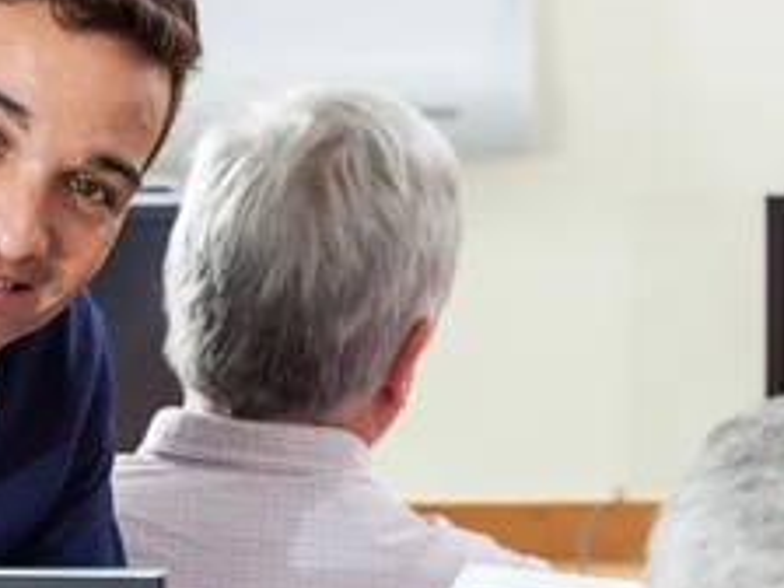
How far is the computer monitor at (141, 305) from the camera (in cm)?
307.6
